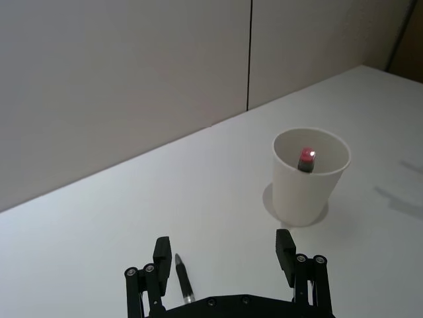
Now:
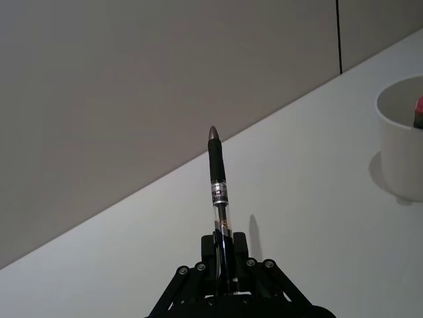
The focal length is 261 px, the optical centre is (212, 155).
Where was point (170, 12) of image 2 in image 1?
[98, 23]
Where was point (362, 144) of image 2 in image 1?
[259, 175]
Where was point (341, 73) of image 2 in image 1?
[247, 110]
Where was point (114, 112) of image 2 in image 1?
[11, 113]
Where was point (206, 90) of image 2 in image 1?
[124, 106]
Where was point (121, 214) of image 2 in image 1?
[1, 233]
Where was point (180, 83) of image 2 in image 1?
[97, 95]
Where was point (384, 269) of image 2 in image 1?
[268, 283]
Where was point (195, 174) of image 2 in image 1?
[102, 190]
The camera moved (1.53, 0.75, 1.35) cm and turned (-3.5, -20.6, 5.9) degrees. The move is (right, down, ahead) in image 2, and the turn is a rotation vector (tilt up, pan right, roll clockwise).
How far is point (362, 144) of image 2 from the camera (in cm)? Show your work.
Same point in image 1: (259, 175)
Lens distortion: small
Corrected for the turn = (259, 175) rotated by (3.5, 20.6, -5.9) degrees = (369, 150)
Shift in x = 369 - 362 = 7 px, too small to triangulate
Depth by eye ~ 36.7 cm
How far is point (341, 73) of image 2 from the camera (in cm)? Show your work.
Same point in image 1: (247, 110)
Lens distortion: small
Corrected for the turn = (247, 110) rotated by (3.5, 20.6, -5.9) degrees = (347, 78)
Shift in x = 347 - 341 = 6 px, too small to triangulate
Depth by eye ~ 50.9 cm
